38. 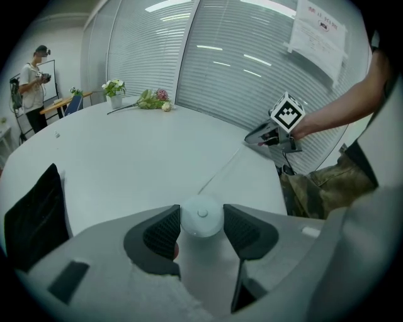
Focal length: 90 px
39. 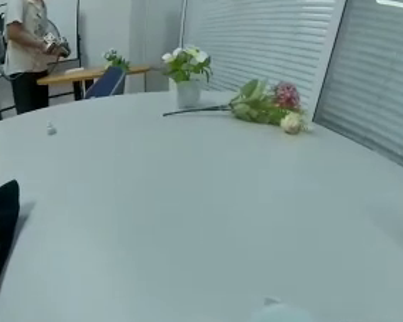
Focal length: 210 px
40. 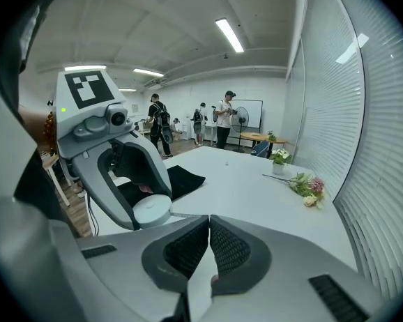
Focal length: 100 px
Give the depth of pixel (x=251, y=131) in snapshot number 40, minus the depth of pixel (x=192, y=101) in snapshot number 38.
2723 mm
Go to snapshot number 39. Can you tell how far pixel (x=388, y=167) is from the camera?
318 mm
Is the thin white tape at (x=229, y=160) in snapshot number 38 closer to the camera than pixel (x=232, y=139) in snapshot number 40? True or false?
true
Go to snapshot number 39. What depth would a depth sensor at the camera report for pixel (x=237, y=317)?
106 mm
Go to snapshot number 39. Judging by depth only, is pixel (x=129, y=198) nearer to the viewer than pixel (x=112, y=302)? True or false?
false
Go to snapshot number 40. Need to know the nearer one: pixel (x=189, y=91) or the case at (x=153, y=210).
the case at (x=153, y=210)
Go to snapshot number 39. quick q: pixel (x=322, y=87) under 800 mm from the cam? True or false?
true
